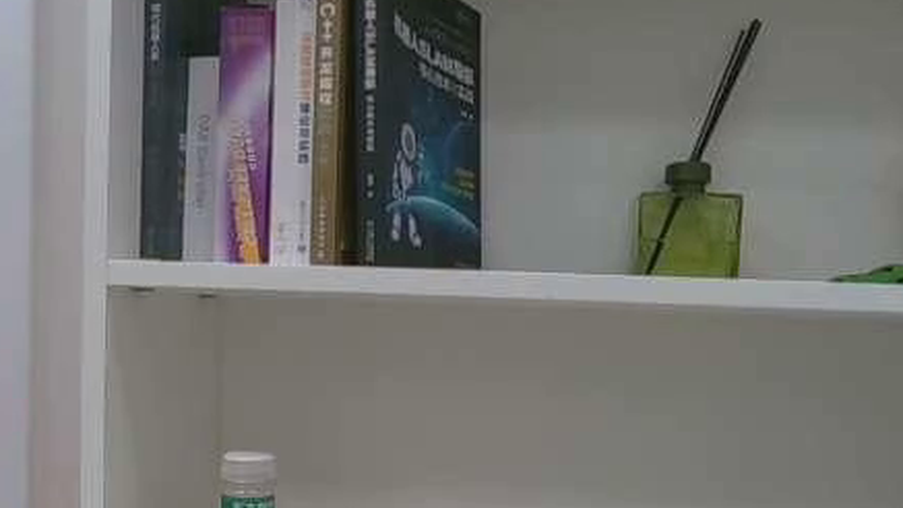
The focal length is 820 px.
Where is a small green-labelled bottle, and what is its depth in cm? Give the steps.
Pixel: (687, 221)
Edges: (636, 217), (740, 221)
Size in the image = sqrt((740 - 636)**2 + (221 - 217)**2) = 104 px
Real size ~ 9.0 cm
Distance from the camera = focal length * real size / size in the image = 820 * 9.0 / 104 = 71.0 cm
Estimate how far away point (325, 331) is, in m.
0.810
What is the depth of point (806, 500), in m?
0.764
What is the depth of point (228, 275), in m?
0.567
